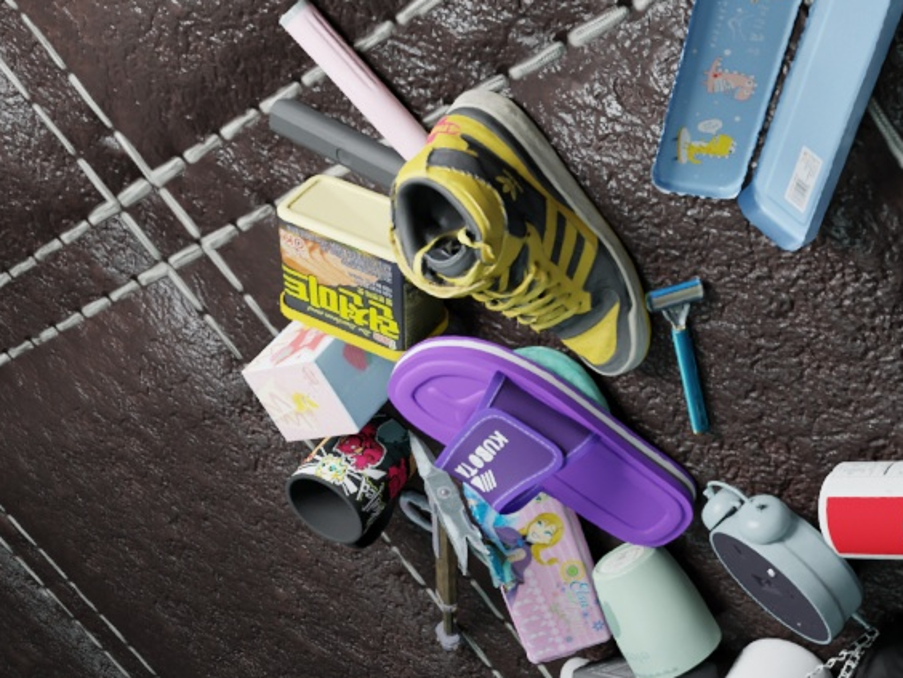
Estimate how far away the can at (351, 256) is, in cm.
116.4
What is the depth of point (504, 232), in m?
1.00
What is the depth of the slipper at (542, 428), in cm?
115.1
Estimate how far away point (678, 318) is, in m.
1.08
